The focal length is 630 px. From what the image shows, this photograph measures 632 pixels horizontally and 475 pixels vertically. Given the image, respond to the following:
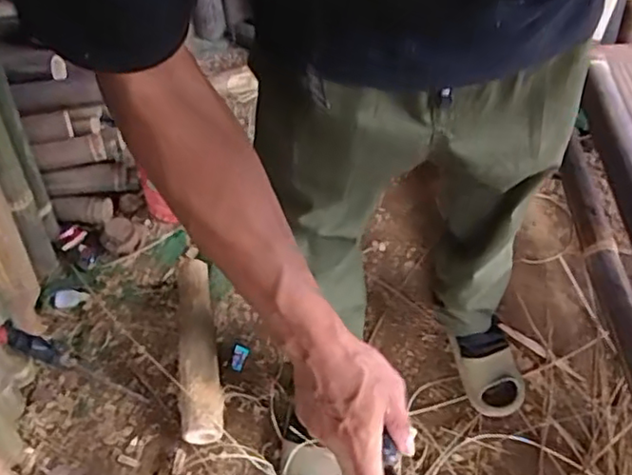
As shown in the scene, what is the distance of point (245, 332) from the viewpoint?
127.2cm

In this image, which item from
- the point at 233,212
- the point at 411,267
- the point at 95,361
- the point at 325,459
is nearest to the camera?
the point at 233,212

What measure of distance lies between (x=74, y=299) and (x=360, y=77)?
0.91 metres

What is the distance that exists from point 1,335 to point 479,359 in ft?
2.81

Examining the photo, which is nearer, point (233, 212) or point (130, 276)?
point (233, 212)

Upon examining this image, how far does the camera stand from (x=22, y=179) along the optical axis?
1.23 m

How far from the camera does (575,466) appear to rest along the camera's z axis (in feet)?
3.56

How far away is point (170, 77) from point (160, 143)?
0.04 meters

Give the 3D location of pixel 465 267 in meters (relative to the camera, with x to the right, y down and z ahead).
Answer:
(0.228, 0.047, 0.957)

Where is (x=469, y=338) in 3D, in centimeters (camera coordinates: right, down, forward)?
(29.6, 19.3, 119.8)

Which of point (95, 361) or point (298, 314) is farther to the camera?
point (95, 361)

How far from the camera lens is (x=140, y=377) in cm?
120.3

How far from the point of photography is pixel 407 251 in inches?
53.78

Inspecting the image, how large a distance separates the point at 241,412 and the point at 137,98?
852mm

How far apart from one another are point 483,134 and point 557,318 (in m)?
0.70

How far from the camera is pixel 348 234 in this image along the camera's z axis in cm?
79.8

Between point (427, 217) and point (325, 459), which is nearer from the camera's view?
point (325, 459)

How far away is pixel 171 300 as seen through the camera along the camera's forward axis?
1301 mm

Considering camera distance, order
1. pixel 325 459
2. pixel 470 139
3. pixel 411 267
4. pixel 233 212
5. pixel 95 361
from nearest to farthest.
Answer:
pixel 233 212, pixel 470 139, pixel 325 459, pixel 95 361, pixel 411 267

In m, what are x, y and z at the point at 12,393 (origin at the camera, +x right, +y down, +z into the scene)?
(-0.535, 0.276, 1.116)

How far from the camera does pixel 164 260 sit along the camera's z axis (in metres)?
1.38

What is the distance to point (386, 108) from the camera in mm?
650

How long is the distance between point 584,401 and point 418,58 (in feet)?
2.75
